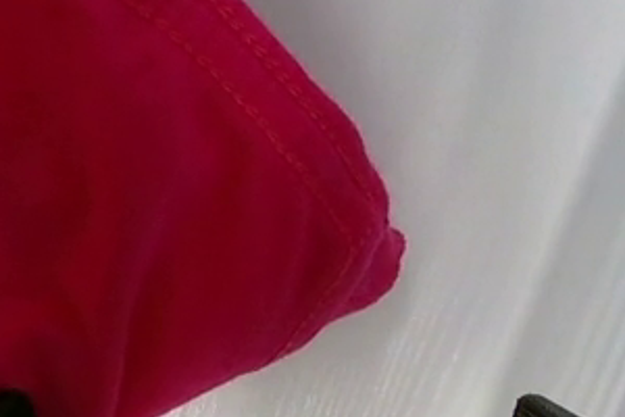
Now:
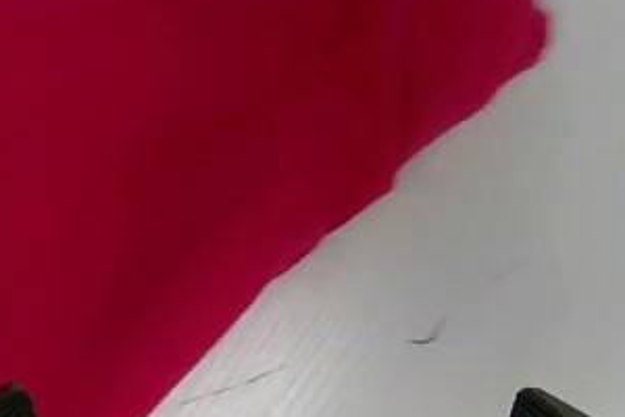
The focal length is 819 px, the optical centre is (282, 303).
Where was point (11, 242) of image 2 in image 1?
out of view
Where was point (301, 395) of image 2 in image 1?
out of view
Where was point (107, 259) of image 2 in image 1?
out of view
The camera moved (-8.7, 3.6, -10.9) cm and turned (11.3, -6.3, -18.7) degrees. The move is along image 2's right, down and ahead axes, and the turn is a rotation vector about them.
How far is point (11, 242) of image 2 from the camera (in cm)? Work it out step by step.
Same point in image 1: out of view, so can't triangulate
Depth by eye: about 23.8 cm
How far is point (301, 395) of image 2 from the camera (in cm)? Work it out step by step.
Same point in image 1: out of view, so can't triangulate
Depth by eye: about 27.0 cm
